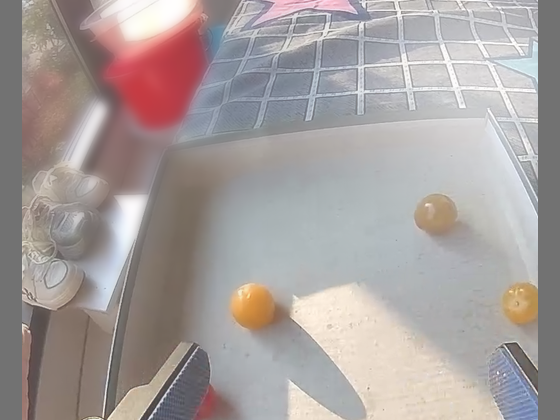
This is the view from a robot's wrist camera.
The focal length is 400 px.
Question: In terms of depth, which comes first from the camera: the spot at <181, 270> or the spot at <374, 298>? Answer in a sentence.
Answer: The spot at <374, 298> is the nearer one.

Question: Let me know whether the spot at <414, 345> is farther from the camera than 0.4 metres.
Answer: No

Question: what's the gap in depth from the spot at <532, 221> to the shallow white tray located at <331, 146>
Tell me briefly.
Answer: 0.073 metres.

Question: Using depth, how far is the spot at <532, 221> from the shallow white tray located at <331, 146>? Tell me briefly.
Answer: About 0.126 metres, straight-line.

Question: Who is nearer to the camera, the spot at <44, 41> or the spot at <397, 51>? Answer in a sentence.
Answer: That would be the spot at <397, 51>.

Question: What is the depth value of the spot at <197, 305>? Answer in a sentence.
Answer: The spot at <197, 305> sits about 0.207 metres away.

